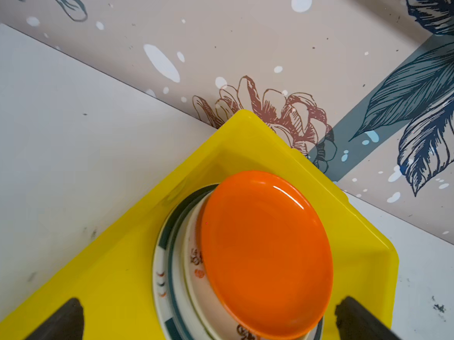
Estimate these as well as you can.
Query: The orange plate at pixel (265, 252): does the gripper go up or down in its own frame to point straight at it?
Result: To aim directly at the orange plate at pixel (265, 252), the end effector must shift, in its own frame, down.
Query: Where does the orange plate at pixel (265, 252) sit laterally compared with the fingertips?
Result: The side offset from the fingertips to the orange plate at pixel (265, 252) works out to 2.2 in right.
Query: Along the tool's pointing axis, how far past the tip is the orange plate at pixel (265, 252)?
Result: Moving straight along its axis, the tool tip reaches the level of the orange plate at pixel (265, 252) after 5.1 in.
